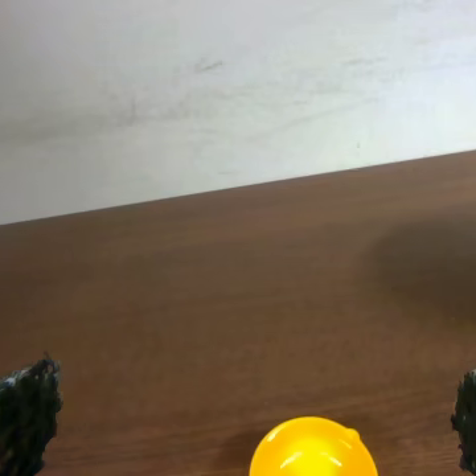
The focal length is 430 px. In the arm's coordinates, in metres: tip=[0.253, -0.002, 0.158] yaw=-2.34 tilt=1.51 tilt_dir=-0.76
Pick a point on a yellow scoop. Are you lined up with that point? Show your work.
Yellow scoop: at (310, 447)
Spot straight below the gripper: below the image
Offset right in the image ≈ 0.001 m
Offset up in the image ≈ 0.084 m
Image right, in the arm's axes = (cos(yaw), sin(yaw)) = (cos(-2.34), sin(-2.34)) = (-0.696, -0.718)
Image up, in the arm's axes = (-sin(yaw), cos(yaw)) = (0.718, -0.696)
Move = offset right × image right + offset up × image up = 0.001 × (-0.696, -0.718) + 0.084 × (0.718, -0.696) = (0.060, -0.059) m
Target = tip + move = (0.253, -0.002) + (0.060, -0.059) = (0.313, -0.061) m
Distance to move = √(0.060² + (-0.059)²) = 0.084 m
Lined up (within 0.02 m)? 0.084 ≥ 0.02, so no
